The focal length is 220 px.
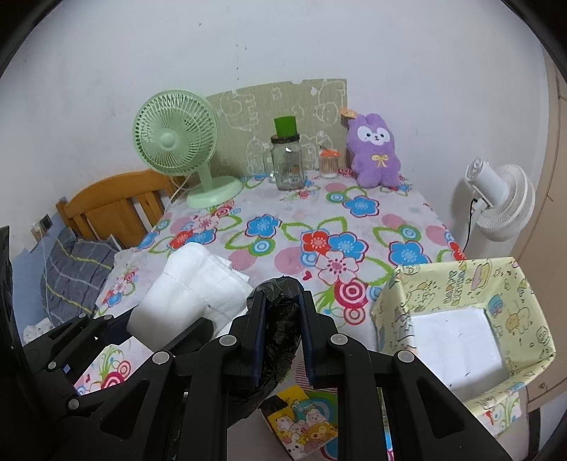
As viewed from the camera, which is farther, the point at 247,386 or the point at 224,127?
the point at 224,127

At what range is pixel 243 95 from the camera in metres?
0.525

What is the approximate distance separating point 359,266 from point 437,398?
29.7 centimetres

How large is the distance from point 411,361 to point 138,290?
1.449ft

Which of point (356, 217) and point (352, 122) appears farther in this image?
point (352, 122)

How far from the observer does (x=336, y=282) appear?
0.315m

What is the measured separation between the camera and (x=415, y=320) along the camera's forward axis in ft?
0.740

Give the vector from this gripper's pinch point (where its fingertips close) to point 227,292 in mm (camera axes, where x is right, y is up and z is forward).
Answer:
(-38, 3, 14)

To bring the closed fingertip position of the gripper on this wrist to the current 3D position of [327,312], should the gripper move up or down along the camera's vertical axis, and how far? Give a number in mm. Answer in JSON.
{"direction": "down", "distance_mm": 57}

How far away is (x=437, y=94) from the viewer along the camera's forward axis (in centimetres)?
43.1

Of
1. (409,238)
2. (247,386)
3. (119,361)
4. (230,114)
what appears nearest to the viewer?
(247,386)

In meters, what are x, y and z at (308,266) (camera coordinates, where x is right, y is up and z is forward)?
(0.042, -0.037, 0.347)

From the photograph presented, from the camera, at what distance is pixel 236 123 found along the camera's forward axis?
58.2 cm

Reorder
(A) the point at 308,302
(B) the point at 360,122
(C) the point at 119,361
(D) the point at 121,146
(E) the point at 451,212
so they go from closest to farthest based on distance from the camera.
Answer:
1. (A) the point at 308,302
2. (C) the point at 119,361
3. (B) the point at 360,122
4. (D) the point at 121,146
5. (E) the point at 451,212

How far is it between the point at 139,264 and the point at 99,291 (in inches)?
18.81

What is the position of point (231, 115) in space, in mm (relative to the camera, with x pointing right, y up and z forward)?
(-152, 384, 567)

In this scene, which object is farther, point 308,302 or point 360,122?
point 360,122

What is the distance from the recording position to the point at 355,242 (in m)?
0.376

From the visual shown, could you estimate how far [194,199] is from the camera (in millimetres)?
576

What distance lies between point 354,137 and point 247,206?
33.7 centimetres

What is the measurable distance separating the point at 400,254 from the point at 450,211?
2.043ft

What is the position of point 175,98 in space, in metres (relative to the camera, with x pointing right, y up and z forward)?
(-0.223, 0.306, 0.347)

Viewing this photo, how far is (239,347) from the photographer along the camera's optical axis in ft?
0.248

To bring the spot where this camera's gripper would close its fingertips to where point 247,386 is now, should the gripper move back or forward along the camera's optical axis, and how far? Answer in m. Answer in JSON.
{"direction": "back", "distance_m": 0.064}

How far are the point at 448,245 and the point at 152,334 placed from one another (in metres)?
0.457

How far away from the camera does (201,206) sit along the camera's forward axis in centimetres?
56.3

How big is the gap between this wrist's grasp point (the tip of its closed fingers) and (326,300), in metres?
0.181
